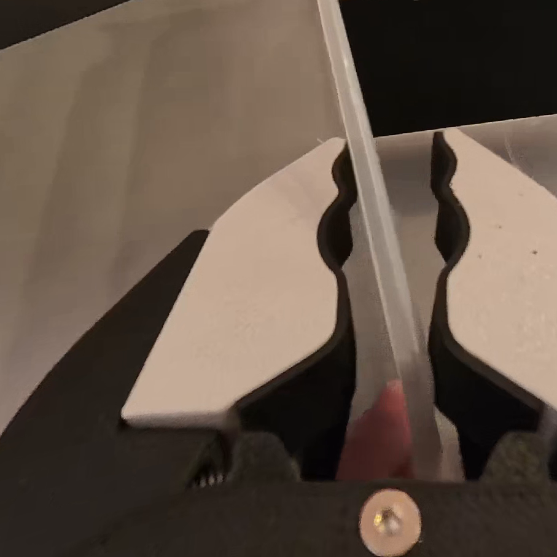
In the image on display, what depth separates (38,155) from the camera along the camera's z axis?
0.23m

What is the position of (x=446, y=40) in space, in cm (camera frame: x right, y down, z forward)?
(6.3, -9.1, 16.7)

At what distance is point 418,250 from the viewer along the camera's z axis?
201mm

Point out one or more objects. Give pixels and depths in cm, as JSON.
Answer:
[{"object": "upright black divider", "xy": [537, 50], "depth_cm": 17.1}, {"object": "grey table", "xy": [59, 228], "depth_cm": 21.9}]

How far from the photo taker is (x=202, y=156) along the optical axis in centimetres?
23.0

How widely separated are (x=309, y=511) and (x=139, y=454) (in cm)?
2.3

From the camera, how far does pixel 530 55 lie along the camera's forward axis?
17.3cm

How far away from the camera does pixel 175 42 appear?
0.865 ft

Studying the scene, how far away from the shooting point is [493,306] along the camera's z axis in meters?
0.07

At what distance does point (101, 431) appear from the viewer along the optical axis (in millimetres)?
72

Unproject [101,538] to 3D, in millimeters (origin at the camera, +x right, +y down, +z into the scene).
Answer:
(-15, 24, 59)

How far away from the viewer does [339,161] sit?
0.11 meters
